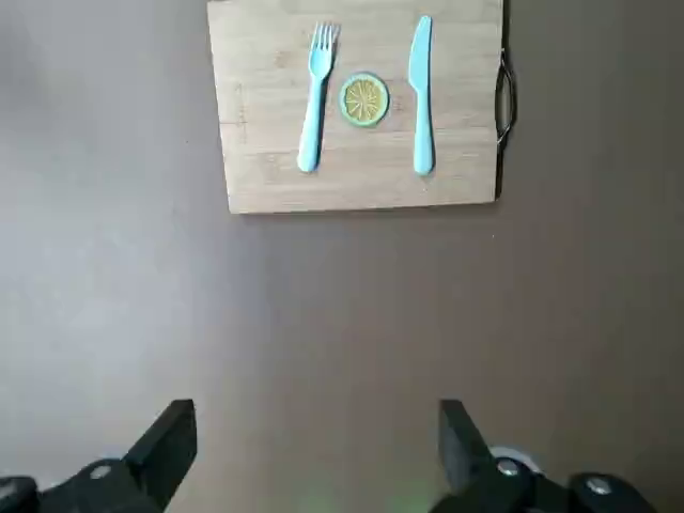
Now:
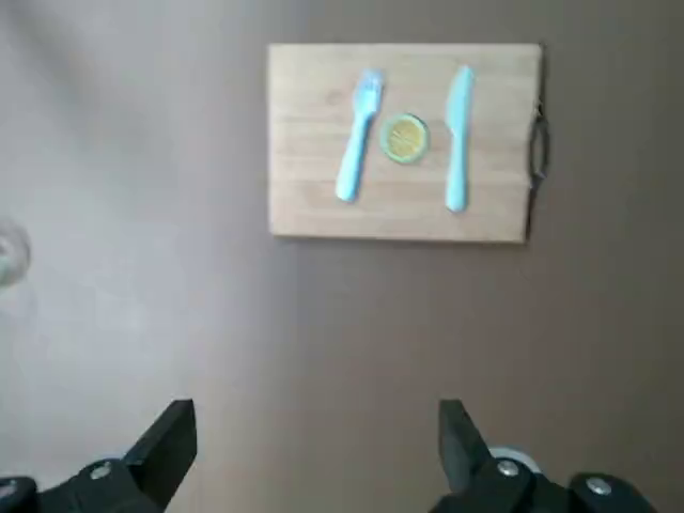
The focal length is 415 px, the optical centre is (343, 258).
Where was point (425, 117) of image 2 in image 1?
[385, 75]
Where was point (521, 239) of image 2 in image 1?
[493, 199]
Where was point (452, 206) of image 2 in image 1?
[420, 170]
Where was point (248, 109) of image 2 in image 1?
[191, 78]
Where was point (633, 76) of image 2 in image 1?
[599, 17]
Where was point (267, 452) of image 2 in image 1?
[251, 437]
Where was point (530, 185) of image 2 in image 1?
[498, 140]
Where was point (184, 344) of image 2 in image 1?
[151, 337]
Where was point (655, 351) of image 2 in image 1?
[629, 300]
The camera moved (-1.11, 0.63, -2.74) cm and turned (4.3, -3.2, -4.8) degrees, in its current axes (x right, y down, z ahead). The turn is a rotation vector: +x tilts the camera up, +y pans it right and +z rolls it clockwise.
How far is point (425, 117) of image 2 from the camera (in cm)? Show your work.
Same point in image 1: (385, 75)
Lens distortion: small
Without the rotation = (385, 75) rotated by (-4.3, 3.2, 4.8) degrees = (421, 115)
Disparity in x = 421 − 425 = -4 px, too small to triangulate
Depth by eye ≈ 52.7 cm
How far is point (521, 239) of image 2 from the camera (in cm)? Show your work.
Same point in image 1: (493, 199)
Lens distortion: small
Without the rotation = (493, 199) rotated by (-4.3, 3.2, 4.8) degrees = (522, 243)
Disparity in y = 243 − 239 = 4 px, too small to triangulate
Depth by eye ≈ 54.6 cm
